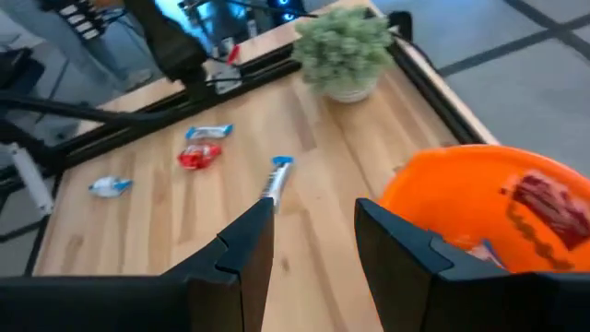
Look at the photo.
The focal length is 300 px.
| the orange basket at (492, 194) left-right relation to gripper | Right. |
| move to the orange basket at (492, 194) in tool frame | 18.0 cm right, 7.1 cm down and 16.1 cm forward. |
